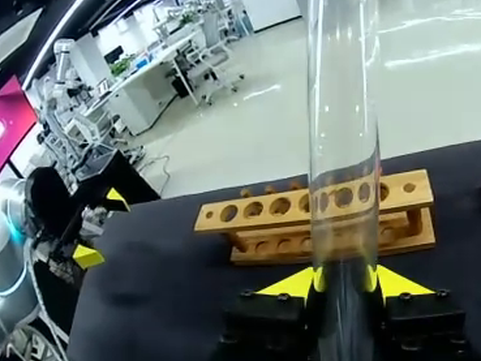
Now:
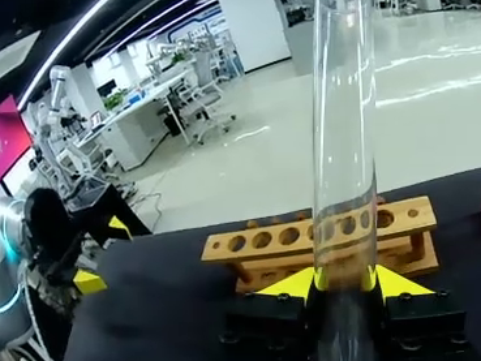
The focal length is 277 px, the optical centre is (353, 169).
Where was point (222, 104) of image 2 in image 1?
[230, 64]
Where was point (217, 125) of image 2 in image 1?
[225, 86]
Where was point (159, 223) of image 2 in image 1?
[167, 186]
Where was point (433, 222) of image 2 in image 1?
[430, 198]
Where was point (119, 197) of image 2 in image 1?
[127, 162]
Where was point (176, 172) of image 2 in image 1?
[184, 134]
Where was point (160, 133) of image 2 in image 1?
[168, 96]
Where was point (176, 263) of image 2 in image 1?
[174, 232]
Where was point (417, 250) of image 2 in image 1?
[414, 225]
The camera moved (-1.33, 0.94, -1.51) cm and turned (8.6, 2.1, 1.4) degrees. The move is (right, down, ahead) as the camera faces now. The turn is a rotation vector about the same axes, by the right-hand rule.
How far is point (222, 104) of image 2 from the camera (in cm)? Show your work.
Match in image 1: (230, 64)
Lens distortion: too large to triangulate
Depth ≈ 367.8 cm
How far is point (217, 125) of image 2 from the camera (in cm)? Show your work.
Match in image 1: (225, 86)
Lens distortion: too large to triangulate
Depth ≈ 286.8 cm
